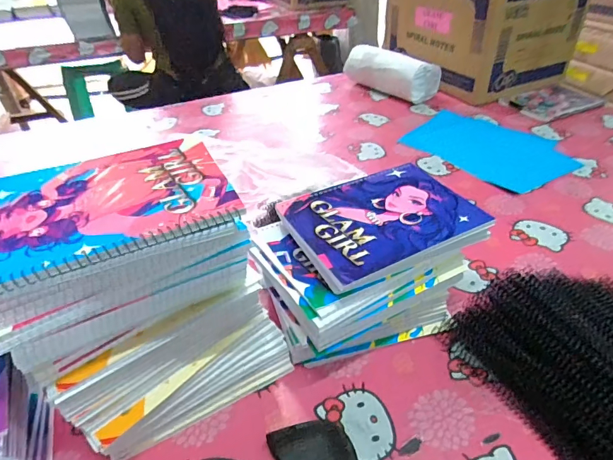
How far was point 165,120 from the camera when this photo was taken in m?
1.08

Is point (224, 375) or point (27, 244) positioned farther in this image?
point (224, 375)

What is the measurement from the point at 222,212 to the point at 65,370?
195 mm

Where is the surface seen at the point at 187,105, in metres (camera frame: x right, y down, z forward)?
(-0.318, -0.334, 1.160)

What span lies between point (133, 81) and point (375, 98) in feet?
3.52

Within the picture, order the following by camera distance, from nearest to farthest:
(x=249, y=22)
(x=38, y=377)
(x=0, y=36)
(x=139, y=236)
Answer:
(x=139, y=236) < (x=38, y=377) < (x=249, y=22) < (x=0, y=36)

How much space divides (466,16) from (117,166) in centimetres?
93.4

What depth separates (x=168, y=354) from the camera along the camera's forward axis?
40.8cm

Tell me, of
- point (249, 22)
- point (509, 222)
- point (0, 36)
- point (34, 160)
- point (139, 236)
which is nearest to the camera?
point (139, 236)

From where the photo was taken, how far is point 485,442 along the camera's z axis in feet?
1.35

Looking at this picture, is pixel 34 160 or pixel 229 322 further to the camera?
pixel 34 160

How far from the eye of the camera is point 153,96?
1715mm

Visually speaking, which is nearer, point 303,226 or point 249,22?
point 303,226

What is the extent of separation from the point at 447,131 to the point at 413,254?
2.054 feet

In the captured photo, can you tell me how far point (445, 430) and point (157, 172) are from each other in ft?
1.24

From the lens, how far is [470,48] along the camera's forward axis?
1.01 meters

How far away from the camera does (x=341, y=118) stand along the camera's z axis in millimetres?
1044

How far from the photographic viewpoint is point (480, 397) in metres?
0.45

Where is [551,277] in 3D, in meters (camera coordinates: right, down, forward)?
(0.303, 0.058, 0.507)

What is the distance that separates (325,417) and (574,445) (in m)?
0.24

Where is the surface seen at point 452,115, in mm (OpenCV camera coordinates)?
(356, -277, 1014)

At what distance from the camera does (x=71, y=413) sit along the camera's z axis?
364 mm

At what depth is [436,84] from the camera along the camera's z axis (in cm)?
107.3
